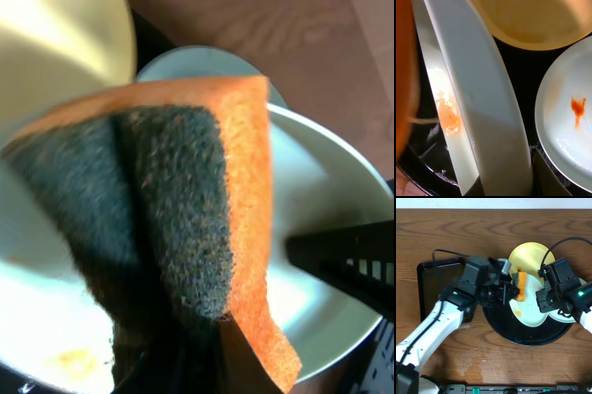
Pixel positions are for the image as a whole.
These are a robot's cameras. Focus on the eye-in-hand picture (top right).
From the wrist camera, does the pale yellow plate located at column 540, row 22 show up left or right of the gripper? For the pale yellow plate located at column 540, row 22, it's right.
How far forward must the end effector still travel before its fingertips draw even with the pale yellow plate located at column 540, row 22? 0.167 meters.
